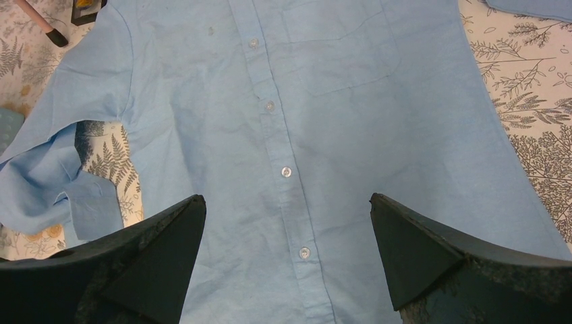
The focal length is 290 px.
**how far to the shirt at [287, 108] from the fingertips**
21.7 centimeters

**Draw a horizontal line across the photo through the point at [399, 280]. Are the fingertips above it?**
yes

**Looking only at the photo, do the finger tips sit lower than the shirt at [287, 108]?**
yes

